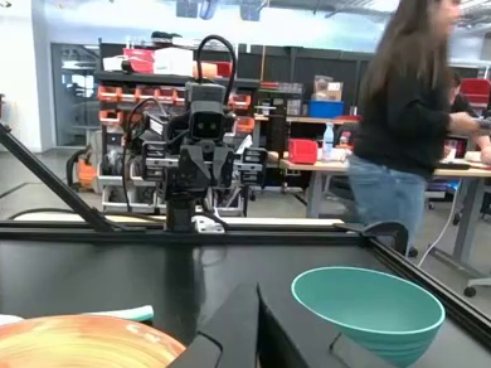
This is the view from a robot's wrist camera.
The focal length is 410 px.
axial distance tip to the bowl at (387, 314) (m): 0.30
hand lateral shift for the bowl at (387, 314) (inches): 7 right
